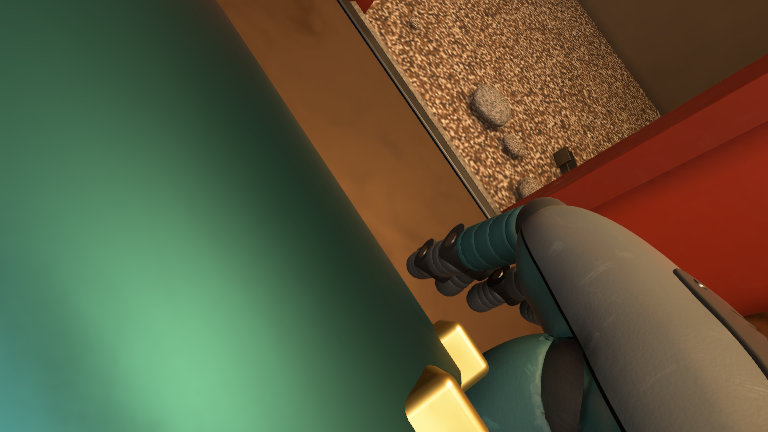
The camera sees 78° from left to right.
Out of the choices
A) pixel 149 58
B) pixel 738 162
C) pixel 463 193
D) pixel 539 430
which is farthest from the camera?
pixel 738 162

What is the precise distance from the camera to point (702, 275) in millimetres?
698

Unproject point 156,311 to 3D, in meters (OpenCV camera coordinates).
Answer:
(-0.023, 0.010, 0.048)

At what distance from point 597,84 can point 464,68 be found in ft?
2.38

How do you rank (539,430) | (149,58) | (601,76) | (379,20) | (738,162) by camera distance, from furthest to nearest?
1. (601,76)
2. (379,20)
3. (738,162)
4. (539,430)
5. (149,58)

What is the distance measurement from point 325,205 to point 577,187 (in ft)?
2.36

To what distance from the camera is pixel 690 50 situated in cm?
181.8

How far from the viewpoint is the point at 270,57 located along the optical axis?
0.34 m

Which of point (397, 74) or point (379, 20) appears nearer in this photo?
point (397, 74)

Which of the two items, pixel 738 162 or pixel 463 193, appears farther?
pixel 738 162

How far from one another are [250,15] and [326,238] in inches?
12.84

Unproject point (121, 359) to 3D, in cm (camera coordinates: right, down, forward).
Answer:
(-2.5, 1.4, 4.5)

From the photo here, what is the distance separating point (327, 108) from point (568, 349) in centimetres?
28.7

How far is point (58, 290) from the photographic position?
4.5cm

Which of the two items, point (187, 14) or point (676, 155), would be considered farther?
point (676, 155)

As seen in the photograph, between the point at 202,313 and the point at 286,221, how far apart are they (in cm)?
1.9

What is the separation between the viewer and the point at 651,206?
0.71 metres

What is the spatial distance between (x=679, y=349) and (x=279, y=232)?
0.217 feet

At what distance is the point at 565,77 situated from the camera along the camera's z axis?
1.61 meters

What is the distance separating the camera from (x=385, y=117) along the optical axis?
0.38 metres

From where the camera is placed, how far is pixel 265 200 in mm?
65

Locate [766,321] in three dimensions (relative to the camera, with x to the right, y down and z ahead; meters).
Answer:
(0.512, 0.141, 0.640)

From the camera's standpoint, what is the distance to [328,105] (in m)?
0.35
